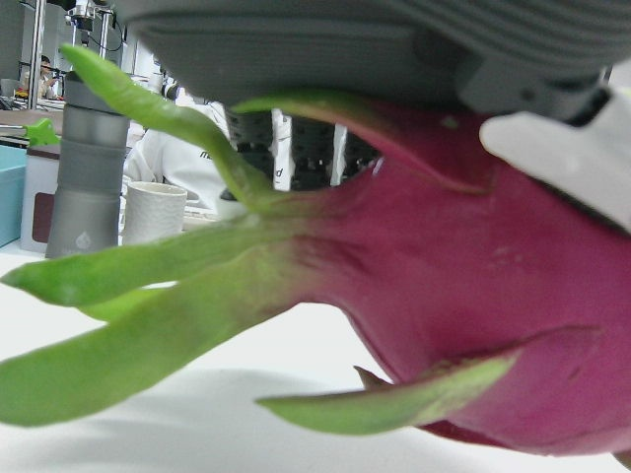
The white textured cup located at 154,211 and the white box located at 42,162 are 147 mm apart.
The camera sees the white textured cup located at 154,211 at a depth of 640 mm.
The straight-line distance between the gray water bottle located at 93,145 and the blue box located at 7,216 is 159 mm.
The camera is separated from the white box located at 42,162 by 556 mm.
